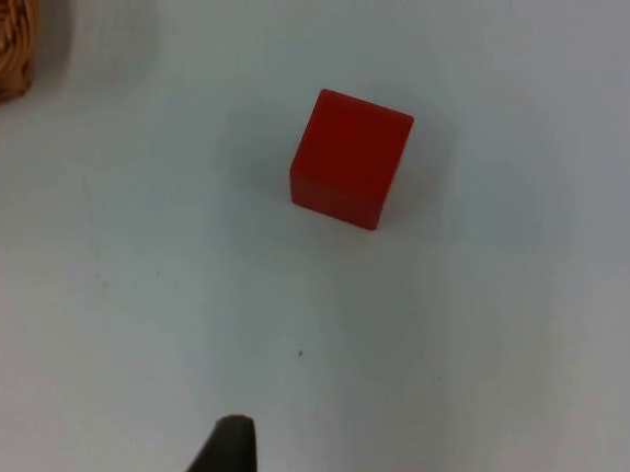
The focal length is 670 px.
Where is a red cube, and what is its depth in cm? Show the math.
Pixel: (351, 159)
Edge pixels: (327, 215), (367, 101)
Size in the image = √((367 - 327)² + (215 - 101)²) = 121 px
True size ≈ 6.4 cm
Depth = focal length × true size / size in the image = 670 × 6.4 / 121 = 35.4 cm
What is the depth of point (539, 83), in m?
0.390
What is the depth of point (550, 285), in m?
0.360
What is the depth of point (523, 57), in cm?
39.5
